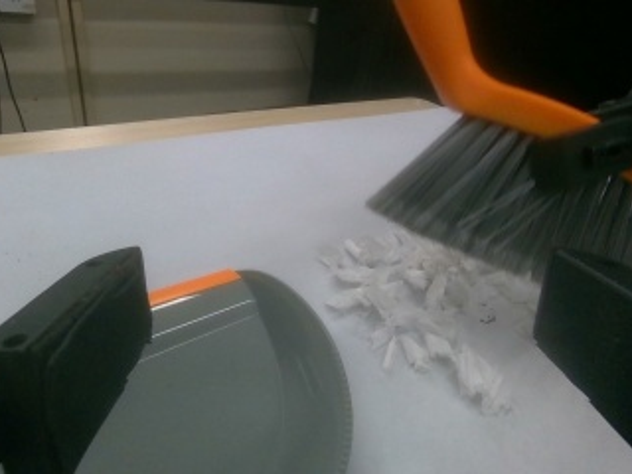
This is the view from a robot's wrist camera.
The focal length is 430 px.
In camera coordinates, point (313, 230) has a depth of 0.308 m.
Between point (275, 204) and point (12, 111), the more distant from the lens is point (12, 111).
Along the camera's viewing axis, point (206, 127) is 0.487 m out.
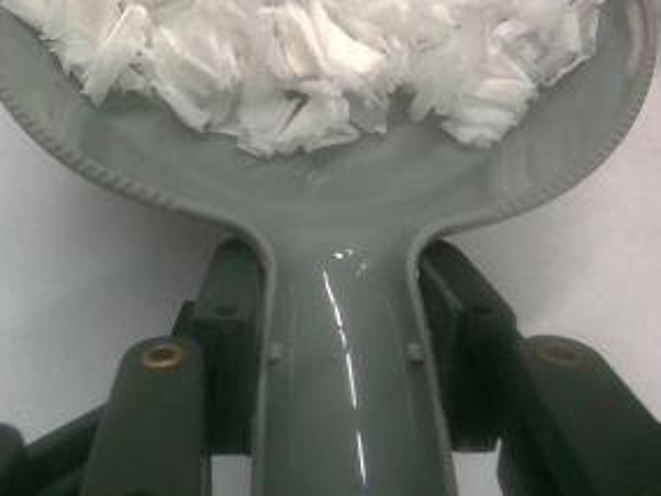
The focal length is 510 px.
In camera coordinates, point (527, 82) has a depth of 0.133 m.
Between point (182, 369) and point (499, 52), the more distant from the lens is point (499, 52).
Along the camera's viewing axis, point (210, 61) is 0.116 m out.
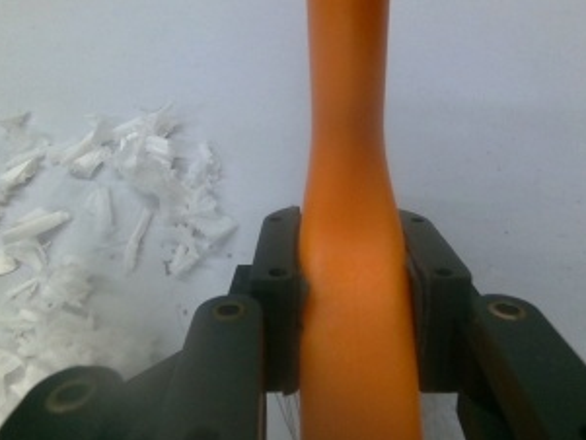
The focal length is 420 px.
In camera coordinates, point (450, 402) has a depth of 0.140 m.
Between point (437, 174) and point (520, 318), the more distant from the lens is point (437, 174).
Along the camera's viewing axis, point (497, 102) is 0.199 m out.
